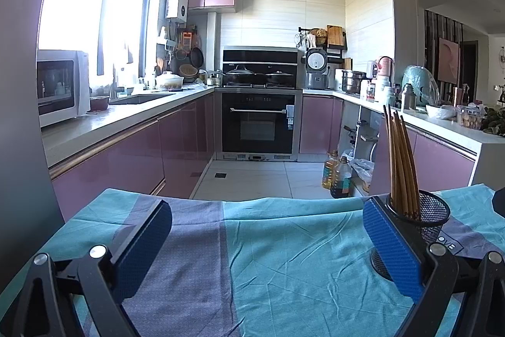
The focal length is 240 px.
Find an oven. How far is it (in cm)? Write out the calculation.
Location: (259, 126)
Opposite edges: (219, 123), (299, 125)
Span in the image = sqrt((299 - 219)^2 + (125 - 123)^2) = 80 px
Actual span ≈ 85.6 cm
Distance from the camera = focal length * actual span / span in the image = 240 * 85.6 / 80 = 256.8 cm
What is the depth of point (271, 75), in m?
2.57
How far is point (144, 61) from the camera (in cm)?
209.9
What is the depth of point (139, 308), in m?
0.18
